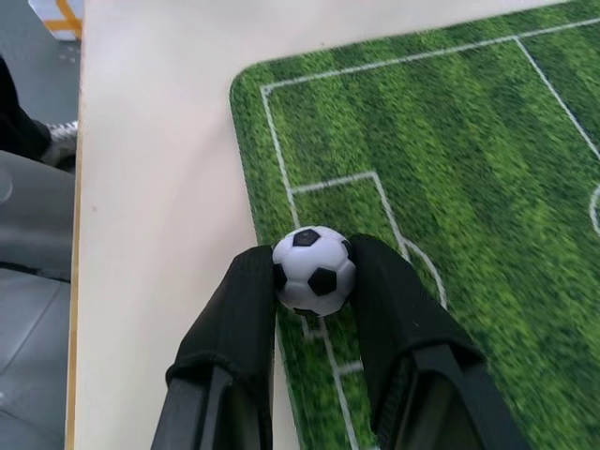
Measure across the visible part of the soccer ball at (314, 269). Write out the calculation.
Actual size ~ 2.2 cm
Edge pixels: (309, 226), (320, 317)
Apparent size = sqrt((320 - 309)**2 + (317 - 226)**2) = 92 px
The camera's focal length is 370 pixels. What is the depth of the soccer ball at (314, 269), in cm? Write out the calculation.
Distance = focal length * actual size / apparent size = 370 * 2.2 / 92 = 8.8 cm
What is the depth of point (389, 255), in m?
0.08
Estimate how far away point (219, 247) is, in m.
0.12
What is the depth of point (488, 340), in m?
0.10
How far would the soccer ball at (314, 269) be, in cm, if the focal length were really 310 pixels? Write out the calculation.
Distance = focal length * actual size / apparent size = 310 * 2.2 / 92 = 7.4 cm
